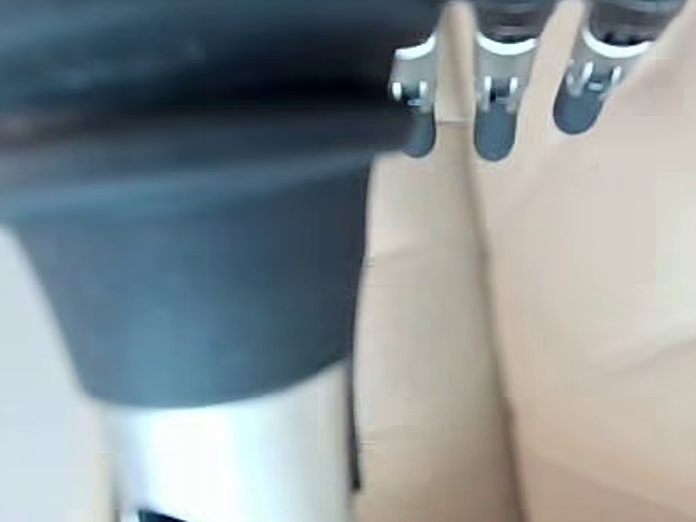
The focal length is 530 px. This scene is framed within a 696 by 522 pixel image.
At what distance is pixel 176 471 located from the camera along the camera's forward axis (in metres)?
0.063

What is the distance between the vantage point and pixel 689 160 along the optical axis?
284 millimetres

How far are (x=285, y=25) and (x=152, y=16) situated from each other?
0.010 m

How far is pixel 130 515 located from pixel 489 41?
0.405 ft

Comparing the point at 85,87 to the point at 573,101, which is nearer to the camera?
the point at 85,87

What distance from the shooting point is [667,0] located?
7.2cm

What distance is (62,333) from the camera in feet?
0.210

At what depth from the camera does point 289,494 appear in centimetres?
6.6

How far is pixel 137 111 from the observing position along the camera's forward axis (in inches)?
1.91

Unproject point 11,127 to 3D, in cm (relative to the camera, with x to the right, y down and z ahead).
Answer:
(-2.9, -1.2, 5.1)

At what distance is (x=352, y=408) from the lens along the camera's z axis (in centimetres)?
8.0

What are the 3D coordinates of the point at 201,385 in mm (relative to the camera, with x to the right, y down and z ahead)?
(-16, 14, 59)

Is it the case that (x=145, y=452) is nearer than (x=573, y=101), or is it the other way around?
(x=145, y=452)

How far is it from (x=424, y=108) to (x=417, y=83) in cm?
1.2

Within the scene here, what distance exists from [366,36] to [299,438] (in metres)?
0.046

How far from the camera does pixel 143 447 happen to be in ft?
0.207

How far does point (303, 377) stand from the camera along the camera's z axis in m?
0.063

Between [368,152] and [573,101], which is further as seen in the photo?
[573,101]

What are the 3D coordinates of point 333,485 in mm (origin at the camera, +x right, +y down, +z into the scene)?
(-2, 31, 72)

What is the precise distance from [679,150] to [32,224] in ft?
1.090

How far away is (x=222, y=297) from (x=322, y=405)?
0.065 ft
